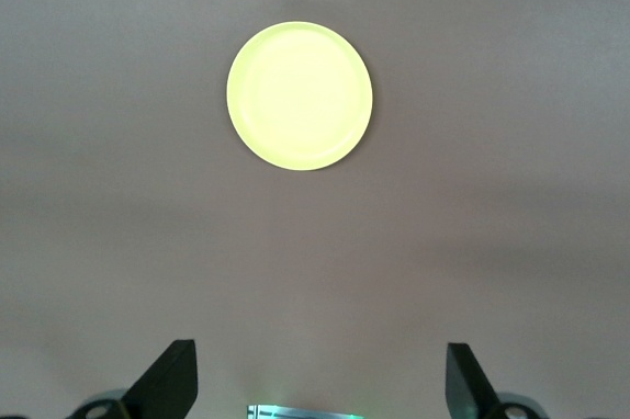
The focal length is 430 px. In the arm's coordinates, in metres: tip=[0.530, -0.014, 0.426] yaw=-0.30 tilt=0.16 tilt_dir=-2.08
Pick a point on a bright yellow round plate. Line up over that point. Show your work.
Bright yellow round plate: pixel (299, 82)
Where the gripper would land: (353, 158)
Offset right in the picture ≈ -0.069 m
Offset up in the picture ≈ 0.100 m
Picture right, in the arm's axes = (cos(yaw), sin(yaw)) = (cos(-0.30), sin(-0.30)) = (0.955, -0.296)
Picture up, in the arm's axes = (-sin(yaw), cos(yaw)) = (0.296, 0.955)
Move = offset right × picture right + offset up × picture up = -0.069 × (0.955, -0.296) + 0.100 × (0.296, 0.955) = (-0.036, 0.116) m
Goal = tip + move = (0.530, -0.014) + (-0.036, 0.116) = (0.494, 0.102) m
Length of the move = √((-0.036)² + 0.116²) = 0.121 m
Lined up already (within 0.02 m)? 0.121 ≥ 0.02, so no
